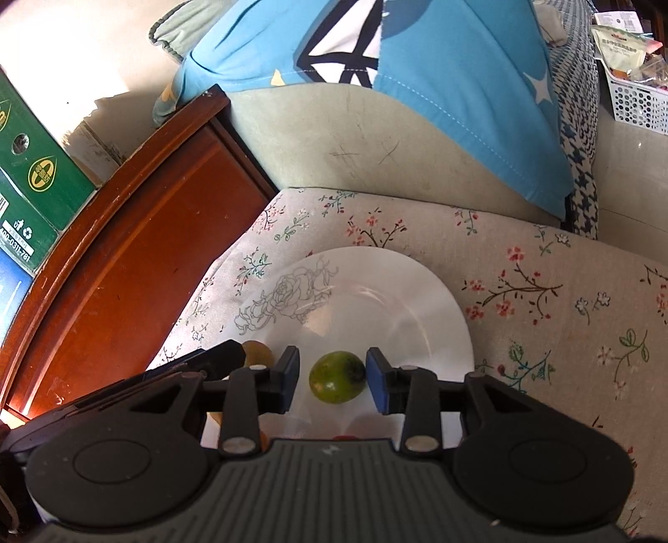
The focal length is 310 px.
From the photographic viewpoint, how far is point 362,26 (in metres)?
0.130

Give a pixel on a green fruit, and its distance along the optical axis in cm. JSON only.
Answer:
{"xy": [337, 377], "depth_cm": 15.7}

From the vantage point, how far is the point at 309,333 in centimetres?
22.0

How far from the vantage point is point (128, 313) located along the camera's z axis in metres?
0.295

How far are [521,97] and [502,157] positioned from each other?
4.0cm

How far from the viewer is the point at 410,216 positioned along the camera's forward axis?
0.741 feet

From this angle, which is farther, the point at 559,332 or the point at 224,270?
the point at 224,270

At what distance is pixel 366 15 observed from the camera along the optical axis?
12.2 centimetres

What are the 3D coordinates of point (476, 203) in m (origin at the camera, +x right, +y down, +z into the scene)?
(0.104, -0.054, 0.196)

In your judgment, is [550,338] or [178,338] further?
[178,338]

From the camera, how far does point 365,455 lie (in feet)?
0.177

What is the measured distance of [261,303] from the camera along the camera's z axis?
254mm

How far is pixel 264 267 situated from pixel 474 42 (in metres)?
0.256

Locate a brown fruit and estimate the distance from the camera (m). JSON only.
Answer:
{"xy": [257, 354], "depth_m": 0.211}

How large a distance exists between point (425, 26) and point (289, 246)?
0.225 meters

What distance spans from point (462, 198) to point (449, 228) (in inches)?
1.02

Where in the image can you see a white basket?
(635, 100)

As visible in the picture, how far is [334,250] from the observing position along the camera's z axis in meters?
0.241

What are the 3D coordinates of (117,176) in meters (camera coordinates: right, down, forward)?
(-0.203, -0.100, 0.235)

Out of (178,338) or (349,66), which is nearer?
(349,66)
